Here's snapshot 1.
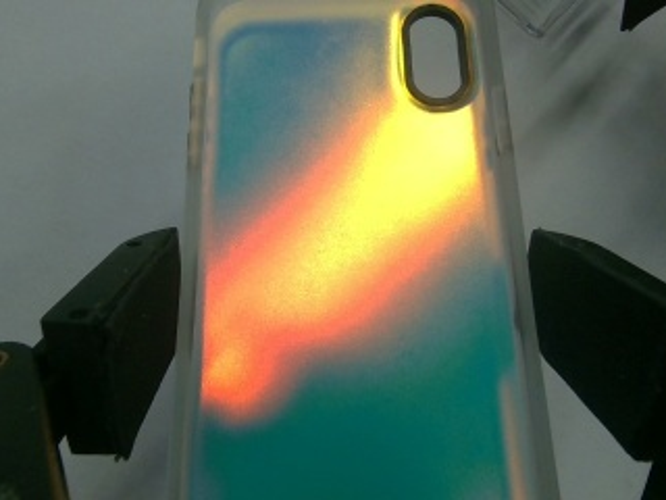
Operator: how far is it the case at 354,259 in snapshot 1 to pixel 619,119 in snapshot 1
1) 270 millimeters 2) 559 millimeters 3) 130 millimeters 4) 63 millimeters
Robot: 1)
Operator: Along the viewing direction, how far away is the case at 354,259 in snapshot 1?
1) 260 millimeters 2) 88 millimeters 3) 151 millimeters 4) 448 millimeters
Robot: 2)
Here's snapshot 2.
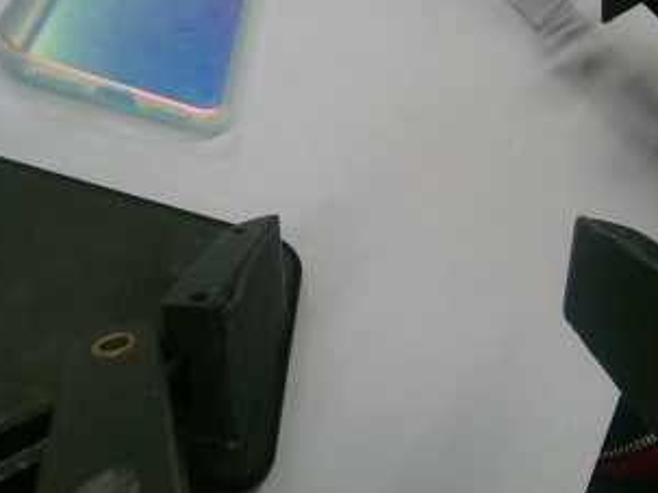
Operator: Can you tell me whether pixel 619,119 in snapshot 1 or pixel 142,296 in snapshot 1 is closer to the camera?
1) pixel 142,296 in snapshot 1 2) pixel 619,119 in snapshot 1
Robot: 1)
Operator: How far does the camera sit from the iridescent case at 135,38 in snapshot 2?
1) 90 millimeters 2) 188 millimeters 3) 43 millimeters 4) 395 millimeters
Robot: 2)
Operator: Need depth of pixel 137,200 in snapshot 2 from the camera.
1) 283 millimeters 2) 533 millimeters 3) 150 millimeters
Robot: 3)
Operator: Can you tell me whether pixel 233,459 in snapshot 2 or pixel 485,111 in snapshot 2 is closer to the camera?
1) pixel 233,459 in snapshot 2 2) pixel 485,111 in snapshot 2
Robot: 1)
